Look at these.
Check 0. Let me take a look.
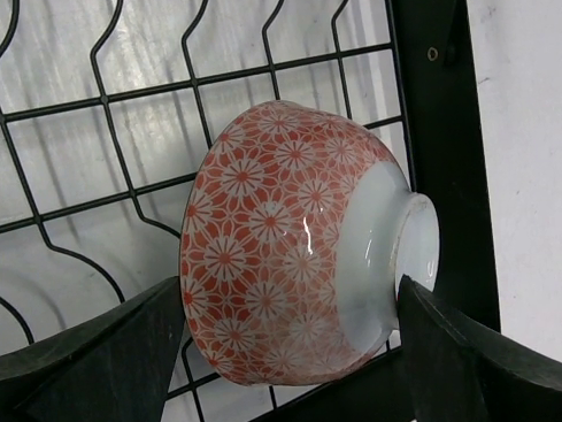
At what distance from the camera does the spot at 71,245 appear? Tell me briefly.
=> Maybe 0.201m.
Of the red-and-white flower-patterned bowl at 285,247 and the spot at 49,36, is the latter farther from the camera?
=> Yes.
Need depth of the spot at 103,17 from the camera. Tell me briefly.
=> Maybe 0.198m.
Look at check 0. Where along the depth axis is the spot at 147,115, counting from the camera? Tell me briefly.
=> Maybe 0.209m.
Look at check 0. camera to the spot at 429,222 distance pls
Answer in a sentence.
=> The depth is 0.157m.
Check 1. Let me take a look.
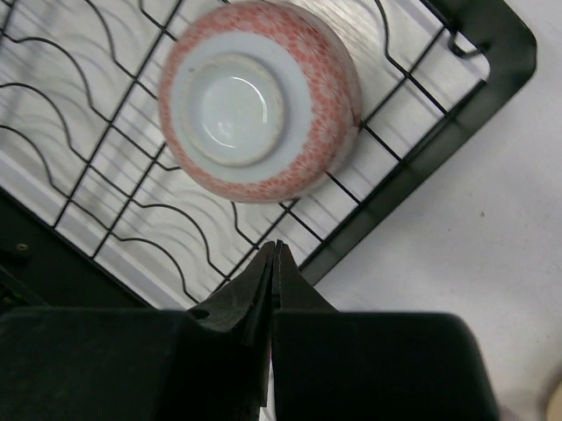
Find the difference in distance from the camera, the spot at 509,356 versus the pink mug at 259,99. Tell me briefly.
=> About 0.110m.
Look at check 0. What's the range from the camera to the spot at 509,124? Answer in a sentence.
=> It's about 0.296m away.
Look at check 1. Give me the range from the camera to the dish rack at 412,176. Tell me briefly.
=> About 0.177m.
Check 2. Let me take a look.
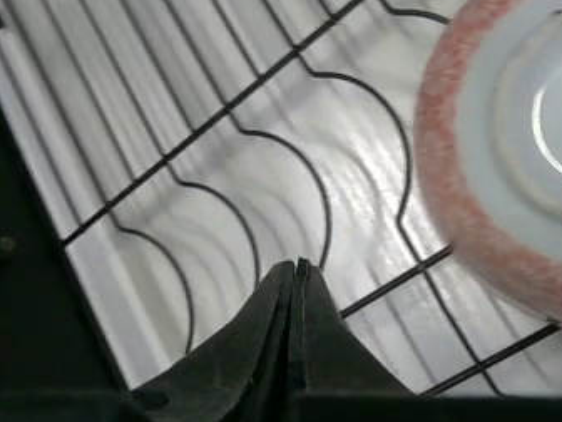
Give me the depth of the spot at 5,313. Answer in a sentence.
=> It's roughly 0.258m from the lens.
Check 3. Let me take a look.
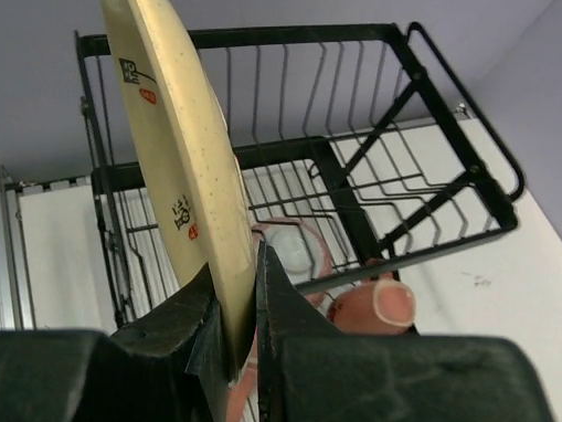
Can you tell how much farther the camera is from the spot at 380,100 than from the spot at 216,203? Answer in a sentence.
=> Depth difference is 0.552m.
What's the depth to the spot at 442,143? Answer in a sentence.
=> The camera is 0.686m from the spot at 442,143.
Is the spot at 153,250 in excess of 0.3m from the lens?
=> Yes.
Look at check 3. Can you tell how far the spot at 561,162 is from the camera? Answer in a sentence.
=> The spot at 561,162 sits about 0.635m away.
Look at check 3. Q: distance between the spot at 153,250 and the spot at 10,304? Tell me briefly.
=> About 0.148m.
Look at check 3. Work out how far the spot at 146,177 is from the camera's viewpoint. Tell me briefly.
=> About 0.214m from the camera.
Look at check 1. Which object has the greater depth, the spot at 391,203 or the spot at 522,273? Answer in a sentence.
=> The spot at 522,273 is further.
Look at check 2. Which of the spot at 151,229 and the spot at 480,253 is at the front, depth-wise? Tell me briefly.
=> Looks like the spot at 480,253.
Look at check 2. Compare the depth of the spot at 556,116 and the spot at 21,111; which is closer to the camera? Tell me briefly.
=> Closer: the spot at 556,116
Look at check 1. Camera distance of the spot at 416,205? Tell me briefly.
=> Around 0.236m.
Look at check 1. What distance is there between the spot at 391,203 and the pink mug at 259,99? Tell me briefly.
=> Straight line: 0.083m.
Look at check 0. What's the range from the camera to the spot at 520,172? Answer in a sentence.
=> Its depth is about 0.304m.
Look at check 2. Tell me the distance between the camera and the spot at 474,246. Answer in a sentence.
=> It's 0.168m away.
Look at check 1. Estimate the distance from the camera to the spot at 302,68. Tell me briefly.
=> 0.153m.
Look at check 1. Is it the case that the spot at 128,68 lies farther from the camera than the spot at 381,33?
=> Yes.
